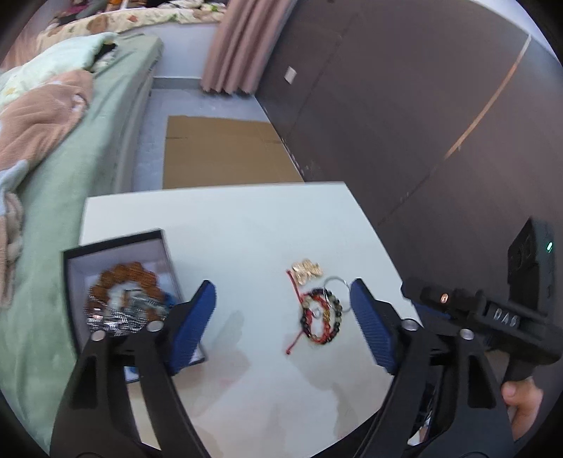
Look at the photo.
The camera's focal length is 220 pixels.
- pixel x=324, y=140 distance from viewpoint: 37.6 inches
- d(pixel x=346, y=310, pixel x=423, y=103): 27.2 inches
- closer: pixel x=423, y=103 or pixel x=136, y=286: pixel x=136, y=286
- distance from camera to pixel x=413, y=120: 22.1 inches
- pixel x=274, y=310 z distance from camera: 9.0 inches
- measured depth of pixel x=153, y=331: 2.6 inches
- depth of pixel x=346, y=310: 10.3 inches
